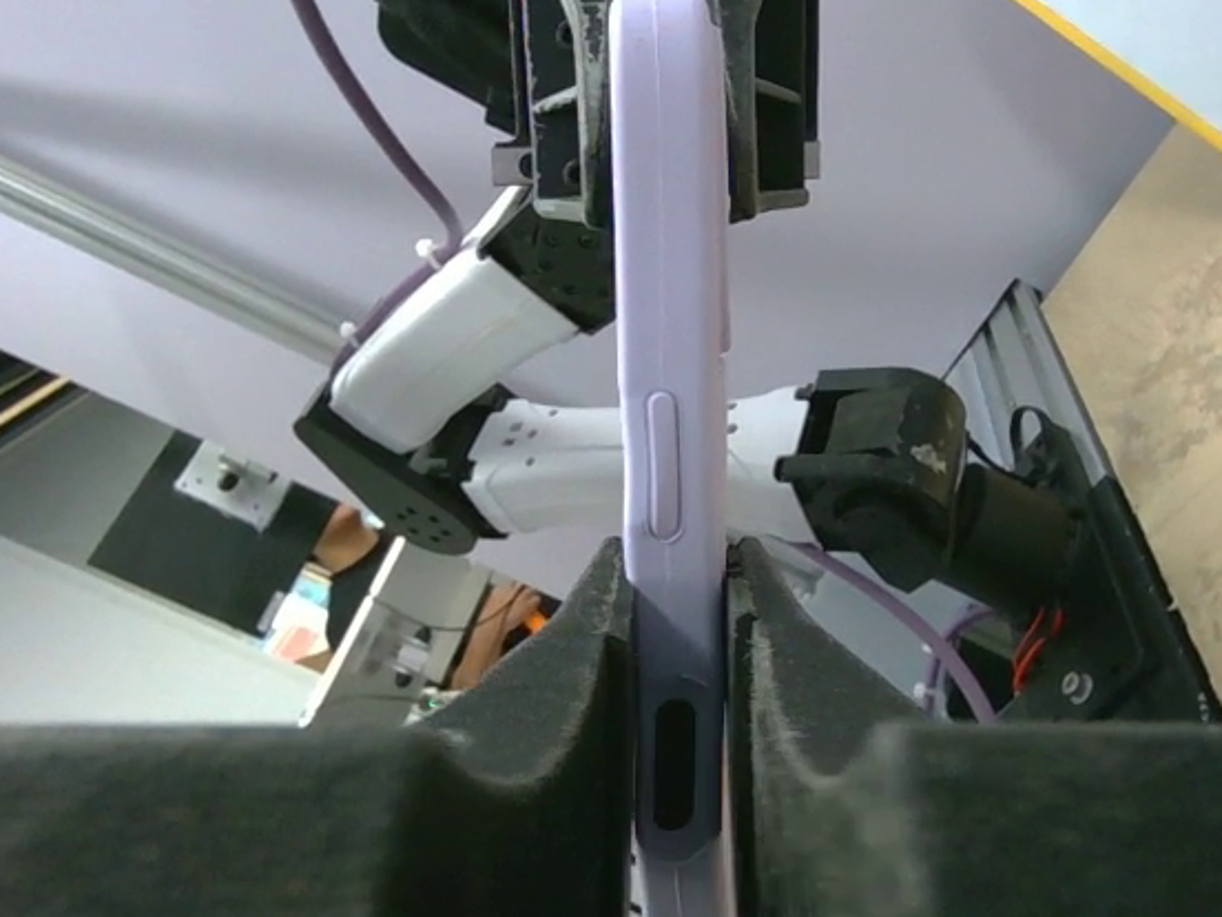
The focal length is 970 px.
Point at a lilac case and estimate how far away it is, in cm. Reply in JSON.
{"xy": [665, 40], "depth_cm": 10.1}
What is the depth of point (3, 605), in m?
2.952
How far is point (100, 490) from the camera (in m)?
3.323
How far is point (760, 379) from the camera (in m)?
0.789
